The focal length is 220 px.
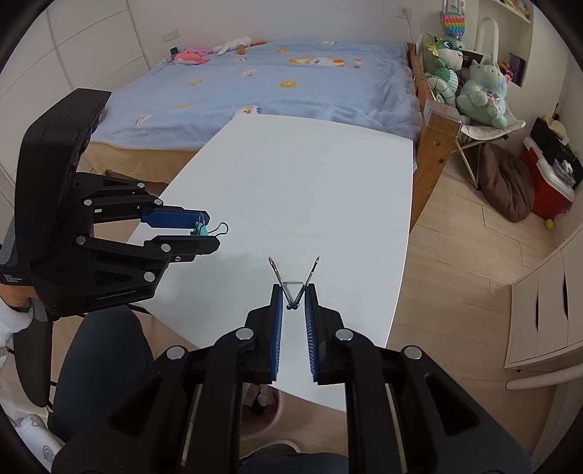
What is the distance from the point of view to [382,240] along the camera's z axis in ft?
0.740

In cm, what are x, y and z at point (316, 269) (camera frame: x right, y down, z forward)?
(2.5, 3.2, 21.7)

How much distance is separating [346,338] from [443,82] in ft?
3.519

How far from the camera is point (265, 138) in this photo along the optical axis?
1.132 feet

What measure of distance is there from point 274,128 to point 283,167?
0.364 feet

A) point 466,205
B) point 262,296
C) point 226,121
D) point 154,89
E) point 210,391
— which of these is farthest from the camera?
point 154,89

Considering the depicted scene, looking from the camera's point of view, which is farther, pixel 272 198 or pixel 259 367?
pixel 272 198

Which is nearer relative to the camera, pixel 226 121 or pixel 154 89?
pixel 226 121

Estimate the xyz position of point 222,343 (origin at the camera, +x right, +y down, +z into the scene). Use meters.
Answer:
(-0.025, 0.039, 0.072)

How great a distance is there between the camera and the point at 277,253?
0.758 ft

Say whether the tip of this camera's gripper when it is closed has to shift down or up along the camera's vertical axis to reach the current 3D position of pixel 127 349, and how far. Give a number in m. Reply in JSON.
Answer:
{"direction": "down", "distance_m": 0.135}

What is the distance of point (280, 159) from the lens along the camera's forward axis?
0.310 m

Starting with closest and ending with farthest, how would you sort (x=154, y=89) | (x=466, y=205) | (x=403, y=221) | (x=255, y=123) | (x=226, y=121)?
(x=403, y=221) < (x=255, y=123) < (x=226, y=121) < (x=466, y=205) < (x=154, y=89)

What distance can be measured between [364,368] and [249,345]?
0.041 metres

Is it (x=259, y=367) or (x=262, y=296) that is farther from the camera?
(x=262, y=296)

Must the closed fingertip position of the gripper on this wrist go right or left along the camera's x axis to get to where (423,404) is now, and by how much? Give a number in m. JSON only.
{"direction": "right", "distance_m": 0.037}

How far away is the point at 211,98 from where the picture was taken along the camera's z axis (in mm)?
652

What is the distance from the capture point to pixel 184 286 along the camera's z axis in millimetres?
221

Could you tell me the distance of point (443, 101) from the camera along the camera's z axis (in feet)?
2.223

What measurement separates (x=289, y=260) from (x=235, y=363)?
6.45 inches

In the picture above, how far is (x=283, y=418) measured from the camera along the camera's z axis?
0.493m

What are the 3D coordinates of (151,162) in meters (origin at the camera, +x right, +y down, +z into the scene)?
(-0.556, -0.293, 0.733)

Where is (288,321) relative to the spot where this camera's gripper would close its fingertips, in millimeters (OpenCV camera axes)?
(-4, 40, 64)

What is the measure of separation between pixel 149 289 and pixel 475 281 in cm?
94.3

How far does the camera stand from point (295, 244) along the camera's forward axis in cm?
23.4

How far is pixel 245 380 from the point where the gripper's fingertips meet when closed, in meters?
0.067

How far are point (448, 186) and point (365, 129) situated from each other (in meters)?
0.825
